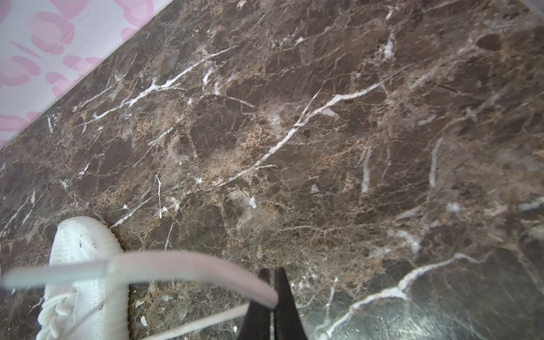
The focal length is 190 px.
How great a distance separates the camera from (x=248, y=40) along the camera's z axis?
249 millimetres

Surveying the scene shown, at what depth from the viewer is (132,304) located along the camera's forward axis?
0.774ft

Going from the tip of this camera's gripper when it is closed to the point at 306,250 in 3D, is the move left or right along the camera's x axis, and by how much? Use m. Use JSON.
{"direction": "right", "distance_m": 0.035}

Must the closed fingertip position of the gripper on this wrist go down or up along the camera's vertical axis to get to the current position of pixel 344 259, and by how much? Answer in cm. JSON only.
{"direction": "down", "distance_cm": 2.5}

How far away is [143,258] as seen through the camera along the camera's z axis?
0.221ft

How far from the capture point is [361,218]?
0.175 metres

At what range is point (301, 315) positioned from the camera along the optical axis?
0.176 meters

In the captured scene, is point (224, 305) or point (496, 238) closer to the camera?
point (496, 238)

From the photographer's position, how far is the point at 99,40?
1.146 feet

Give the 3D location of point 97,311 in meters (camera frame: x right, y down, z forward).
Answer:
(-0.195, 0.147, 0.213)

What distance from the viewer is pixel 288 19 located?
236 millimetres

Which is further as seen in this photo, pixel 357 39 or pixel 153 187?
pixel 153 187

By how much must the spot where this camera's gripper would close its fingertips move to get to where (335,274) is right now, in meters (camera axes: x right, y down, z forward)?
(0.059, 0.038, 0.079)

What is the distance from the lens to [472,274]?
14.5 centimetres

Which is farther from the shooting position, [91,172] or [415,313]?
[91,172]

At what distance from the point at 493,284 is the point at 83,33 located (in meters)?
0.613

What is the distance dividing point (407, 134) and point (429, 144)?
0.019 metres

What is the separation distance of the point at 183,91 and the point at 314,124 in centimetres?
19.2

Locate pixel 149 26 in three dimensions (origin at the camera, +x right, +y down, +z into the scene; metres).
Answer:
(-0.204, -0.227, 0.319)

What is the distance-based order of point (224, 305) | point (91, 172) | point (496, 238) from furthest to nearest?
point (91, 172), point (224, 305), point (496, 238)

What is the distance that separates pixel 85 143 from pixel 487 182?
0.516 metres

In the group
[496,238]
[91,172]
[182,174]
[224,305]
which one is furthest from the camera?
[91,172]

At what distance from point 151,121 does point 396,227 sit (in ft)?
1.070

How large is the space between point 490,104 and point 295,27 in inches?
8.00

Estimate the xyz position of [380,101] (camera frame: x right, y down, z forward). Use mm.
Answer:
(106, -64, 187)

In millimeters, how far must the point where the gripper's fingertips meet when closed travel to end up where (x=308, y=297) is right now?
108

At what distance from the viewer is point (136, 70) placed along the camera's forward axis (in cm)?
31.0
